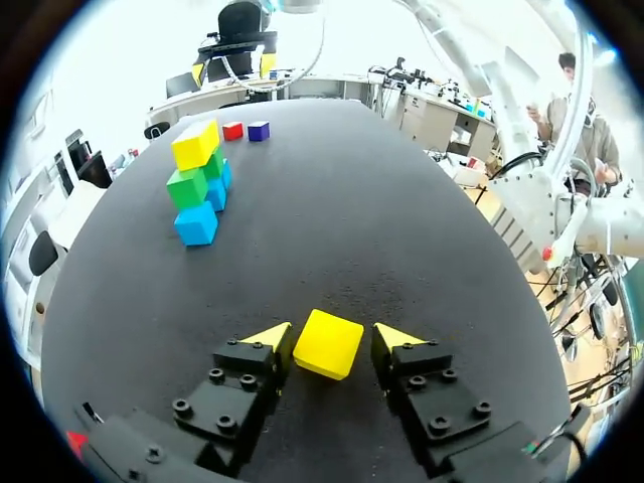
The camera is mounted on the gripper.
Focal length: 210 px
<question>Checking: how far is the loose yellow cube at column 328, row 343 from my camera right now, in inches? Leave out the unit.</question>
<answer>4.0</answer>
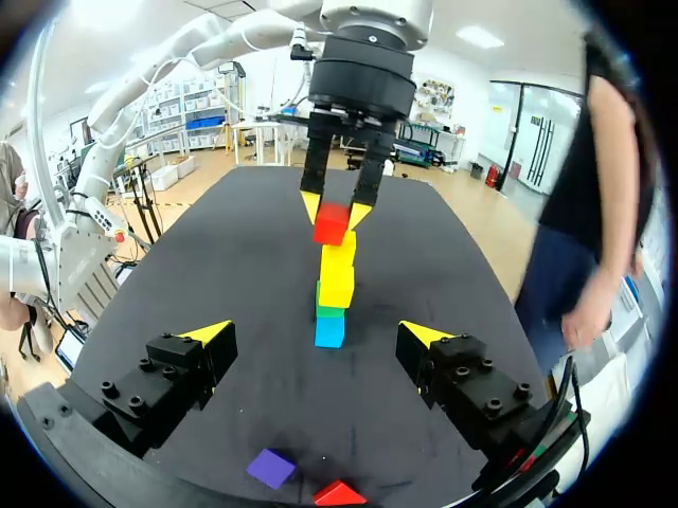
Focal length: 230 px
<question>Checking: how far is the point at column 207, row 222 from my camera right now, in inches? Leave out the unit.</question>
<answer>16.7</answer>
